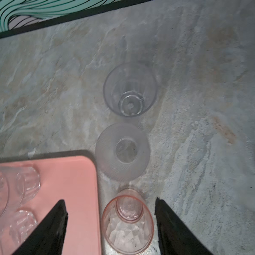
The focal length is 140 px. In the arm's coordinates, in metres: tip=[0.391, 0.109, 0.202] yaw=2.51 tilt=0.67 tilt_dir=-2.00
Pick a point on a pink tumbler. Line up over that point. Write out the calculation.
Pink tumbler: at (127, 222)
Going straight down, the gripper lands at: (124, 172)
Gap right in the picture: about 0.007 m
Gap up in the picture: about -0.060 m
Picture right, in the arm's axes = (cos(yaw), sin(yaw)) = (cos(2.51), sin(2.51)) = (-0.807, 0.590)
Picture up, in the arm's axes = (-sin(yaw), cos(yaw)) = (-0.590, -0.807)
Move = gap right * picture right + gap up * picture up = 0.007 * (-0.807, 0.590) + (-0.060) * (-0.590, -0.807) = (0.030, 0.053) m
New position = tip + move = (0.391, 0.109) + (0.030, 0.053) = (0.421, 0.162) m
Length of the move = sqrt(0.030^2 + 0.053^2) = 0.061 m
Lined up before moving (within 0.02 m)? 0.061 >= 0.02, so no
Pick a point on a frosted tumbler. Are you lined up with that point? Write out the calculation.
Frosted tumbler: at (121, 152)
Going straight down, the gripper lands at: (124, 172)
Gap right in the picture: about -0.005 m
Gap up in the picture: about 0.039 m
Picture right, in the arm's axes = (cos(yaw), sin(yaw)) = (cos(2.51), sin(2.51)) = (-0.807, 0.590)
Picture up, in the arm's axes = (-sin(yaw), cos(yaw)) = (-0.590, -0.807)
Move = gap right * picture right + gap up * picture up = -0.005 * (-0.807, 0.590) + 0.039 * (-0.590, -0.807) = (-0.019, -0.034) m
New position = tip + move = (0.391, 0.109) + (-0.019, -0.034) = (0.372, 0.075) m
Length of the move = sqrt((-0.019)^2 + (-0.034)^2) = 0.039 m
Lined up (within 0.02 m)? 0.039 >= 0.02, so no
